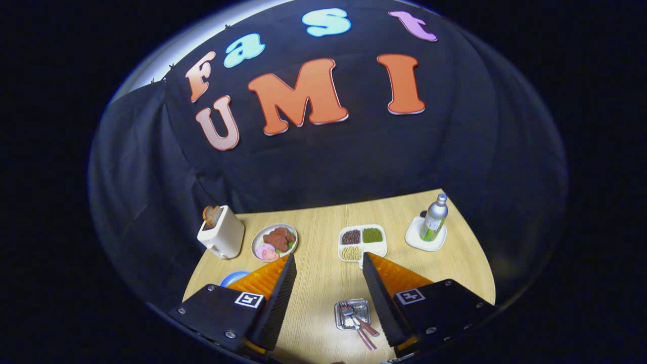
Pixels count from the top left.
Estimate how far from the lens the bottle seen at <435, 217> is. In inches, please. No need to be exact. 14 in
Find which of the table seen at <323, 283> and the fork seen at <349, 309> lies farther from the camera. the table
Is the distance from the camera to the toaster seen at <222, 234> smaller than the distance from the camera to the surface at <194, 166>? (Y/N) Y
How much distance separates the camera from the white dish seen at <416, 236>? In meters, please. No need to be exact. 0.46 m
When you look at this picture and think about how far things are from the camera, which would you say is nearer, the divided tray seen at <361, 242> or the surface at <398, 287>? the surface at <398, 287>
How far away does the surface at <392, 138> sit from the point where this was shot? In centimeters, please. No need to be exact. 55 cm
